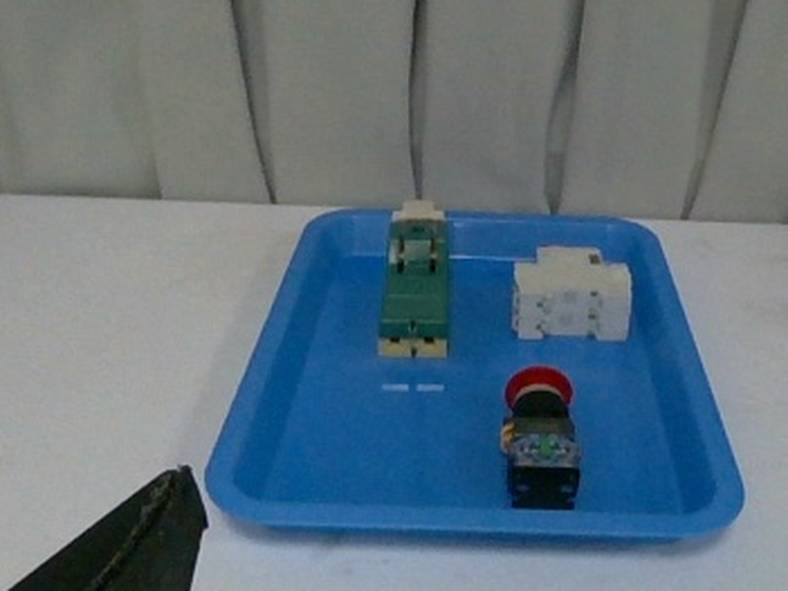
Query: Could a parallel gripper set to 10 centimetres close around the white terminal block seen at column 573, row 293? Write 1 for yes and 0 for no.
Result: 1
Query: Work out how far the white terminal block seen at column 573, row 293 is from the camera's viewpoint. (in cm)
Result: 57.5
